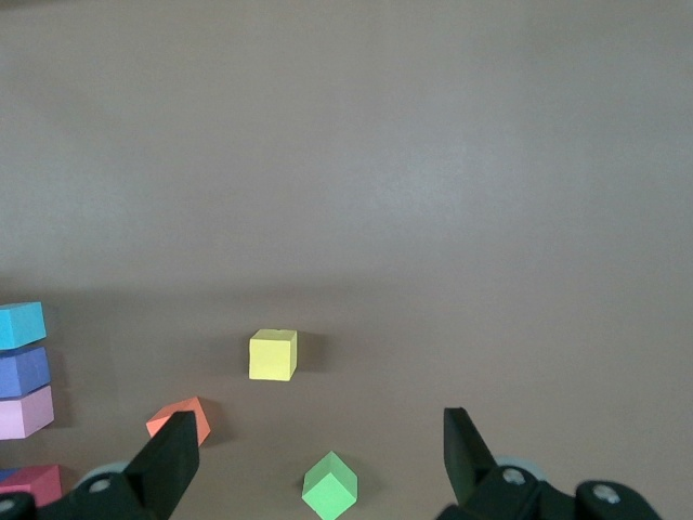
### quick check: the yellow block left or right of the tool tip
Format: JSON
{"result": "left"}

### How far should I advance the hand so its fingertips are level with the yellow block, in cm? Format: JSON
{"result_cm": 42.3}

